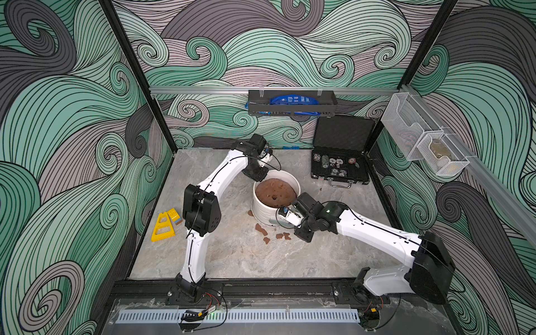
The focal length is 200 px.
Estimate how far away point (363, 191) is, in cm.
104.3
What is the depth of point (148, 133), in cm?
100.1
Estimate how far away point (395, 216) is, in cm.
101.0
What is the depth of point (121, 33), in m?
0.776
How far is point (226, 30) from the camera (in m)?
0.803
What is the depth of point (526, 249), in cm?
52.2
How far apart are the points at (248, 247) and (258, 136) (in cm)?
46.9
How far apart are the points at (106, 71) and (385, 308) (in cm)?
131.0
